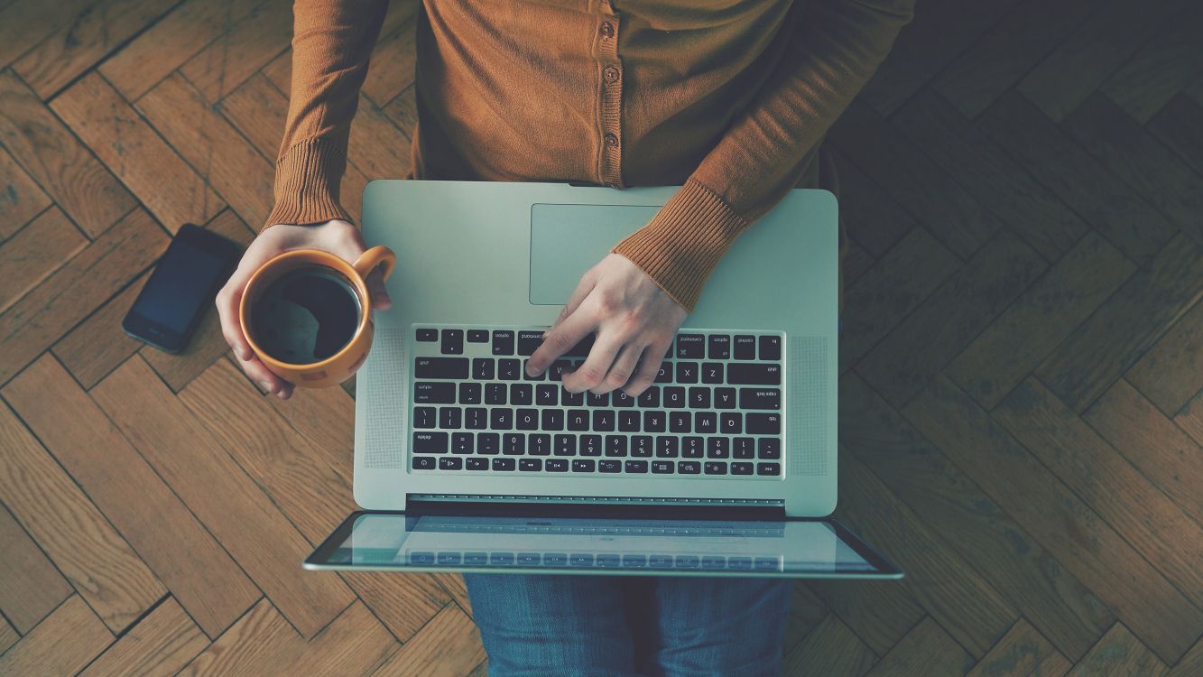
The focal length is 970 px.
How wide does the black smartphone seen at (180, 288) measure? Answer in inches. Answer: Around 2.7 in
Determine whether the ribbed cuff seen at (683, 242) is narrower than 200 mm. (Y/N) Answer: Y
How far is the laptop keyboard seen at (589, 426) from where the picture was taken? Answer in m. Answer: Around 0.713 m
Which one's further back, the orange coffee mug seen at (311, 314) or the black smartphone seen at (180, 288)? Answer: The black smartphone
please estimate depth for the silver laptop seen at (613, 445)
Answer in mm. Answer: Around 712 mm
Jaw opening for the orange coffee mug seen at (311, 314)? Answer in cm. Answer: Around 9.2 cm
